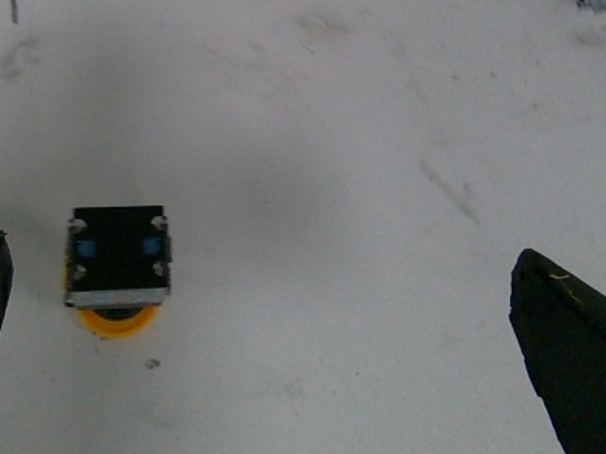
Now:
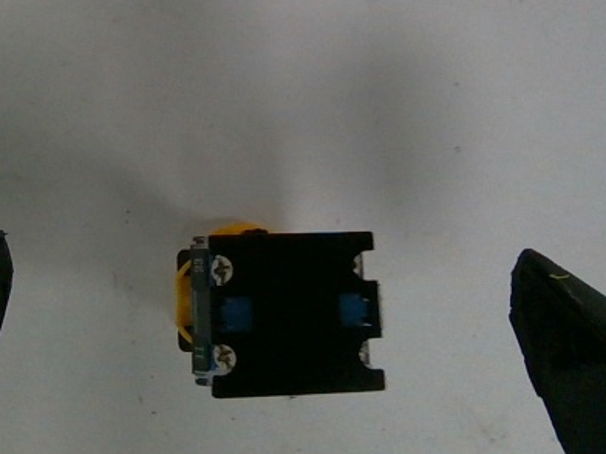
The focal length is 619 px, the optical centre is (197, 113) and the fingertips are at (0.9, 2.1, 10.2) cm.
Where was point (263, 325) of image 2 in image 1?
[102, 254]
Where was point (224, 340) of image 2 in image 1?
[79, 262]
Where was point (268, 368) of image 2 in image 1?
[103, 275]
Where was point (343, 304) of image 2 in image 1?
[146, 243]
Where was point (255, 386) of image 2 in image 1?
[95, 285]
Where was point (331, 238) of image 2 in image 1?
[142, 208]
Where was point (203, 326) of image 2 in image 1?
[69, 255]
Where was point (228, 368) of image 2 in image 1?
[80, 275]
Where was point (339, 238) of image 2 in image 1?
[146, 208]
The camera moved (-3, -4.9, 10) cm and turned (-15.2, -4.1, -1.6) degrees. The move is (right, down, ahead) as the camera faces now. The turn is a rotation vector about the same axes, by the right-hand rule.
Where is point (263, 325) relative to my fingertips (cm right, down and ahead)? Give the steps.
In image 1: (102, 254)
Lens distortion: small
Corrected for the turn = (102, 254) rotated by (15.2, 4.1, 1.6) degrees = (147, 85)
Parallax in y = 85 - 325 = -240 px
Pixels from centre = 85 - 113 = -28 px
Depth = (focal length × move down - pixels from centre × move ahead) / parallax = (619 × (-4.9) - (-28) × 10) / (-240) = (-3033.1 - (-280)) / (-240) = -2753.1 / (-240) = 11.5 cm
Right of the camera = (x - centre x) × depth / focal length = (263 - 197) × 11.5 / 619 = 1.2 cm
Down from the camera = (y - centre y) × depth / focal length = (325 - 113) × 11.5 / 619 = 3.9 cm
From the fingertips = (right, down, depth) - fingertips = (1.2, 3.9, 11.5) - (0.9, 2.1, 10.2) = (0.3, 1.8, 1.3) cm
Would closing now pinch that exact spot? no
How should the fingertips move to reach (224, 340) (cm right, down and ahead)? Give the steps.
In image 1: (79, 262)
Lens distortion: small
Corrected for the turn = (79, 262) rotated by (15.2, 4.1, 1.6) degrees = (125, 92)
Parallax in y = 92 - 340 = -248 px
Pixels from centre = 92 - 113 = -21 px
Depth = (focal length × move down - pixels from centre × move ahead) / parallax = (619 × (-4.9) - (-21) × 10) / (-248) = (-3033.1 - (-210)) / (-248) = -2823.1 / (-248) = 11.4 cm
Right of the camera = (x - centre x) × depth / focal length = (224 - 197) × 11.4 / 619 = 0.5 cm
Down from the camera = (y - centre y) × depth / focal length = (340 - 113) × 11.4 / 619 = 4.2 cm
From the fingertips = (right, down, depth) - fingertips = (0.5, 4.2, 11.4) - (0.9, 2.1, 10.2) = (-0.4, 2.1, 1.2) cm
Would closing now pinch that exact spot? no
